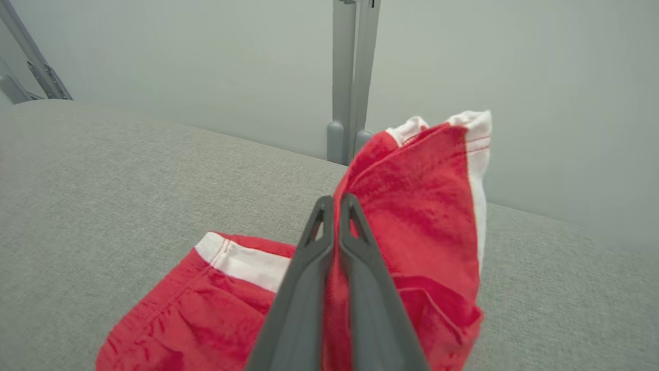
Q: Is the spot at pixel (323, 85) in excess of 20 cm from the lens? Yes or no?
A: yes
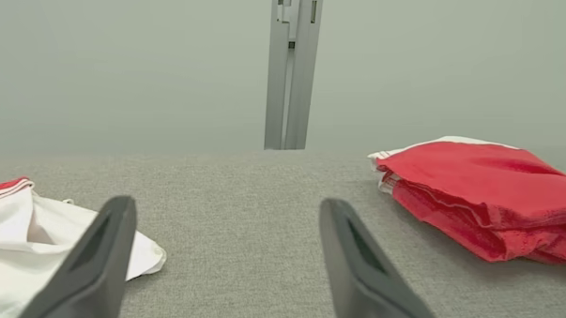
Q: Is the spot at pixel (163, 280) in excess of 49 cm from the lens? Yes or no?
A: no
